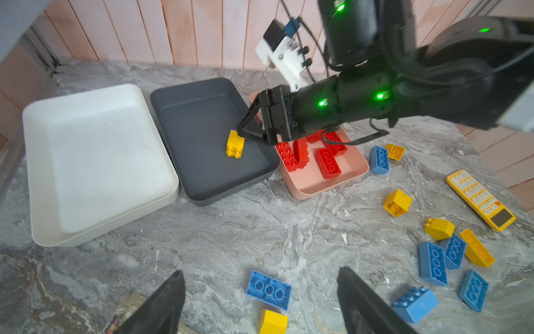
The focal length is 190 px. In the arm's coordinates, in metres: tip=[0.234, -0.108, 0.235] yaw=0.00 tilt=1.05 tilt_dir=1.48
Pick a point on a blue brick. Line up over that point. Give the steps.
Blue brick: at (266, 289)
Going straight down, the gripper lands at: (235, 295)
Offset right in the picture ~ 0.043 m
Offset up in the picture ~ 0.007 m
Picture right, in the arm's axes = (cos(yaw), sin(yaw)) = (cos(0.00), sin(0.00)) = (1.000, 0.000)
Picture up, in the arm's axes = (-sin(yaw), cos(yaw)) = (0.000, 1.000)
Move = offset right * picture right + offset up * picture up = 0.043 * (1.000, 0.000) + 0.007 * (0.000, 1.000) = (0.043, 0.007) m
Target = tip + move = (0.234, -0.108) + (0.043, 0.007) = (0.277, -0.101) m
Distance to move = sqrt(0.043**2 + 0.007**2) = 0.044 m
Already lined up (within 0.02 m)? 0.044 >= 0.02, so no
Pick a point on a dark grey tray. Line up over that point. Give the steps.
Dark grey tray: at (201, 109)
Going straight down, the gripper lands at: (235, 295)
Offset right in the picture ~ -0.108 m
Offset up in the picture ~ 0.354 m
Picture right, in the arm's axes = (cos(yaw), sin(yaw)) = (cos(0.00), sin(0.00)) = (1.000, 0.000)
Picture up, in the arm's axes = (-sin(yaw), cos(yaw)) = (0.000, 1.000)
Move = offset right * picture right + offset up * picture up = -0.108 * (1.000, 0.000) + 0.354 * (0.000, 1.000) = (-0.108, 0.354) m
Target = tip + move = (0.234, -0.108) + (-0.108, 0.354) = (0.126, 0.246) m
Distance to move = sqrt((-0.108)**2 + 0.354**2) = 0.370 m
Already lined up (within 0.02 m)? 0.370 >= 0.02, so no
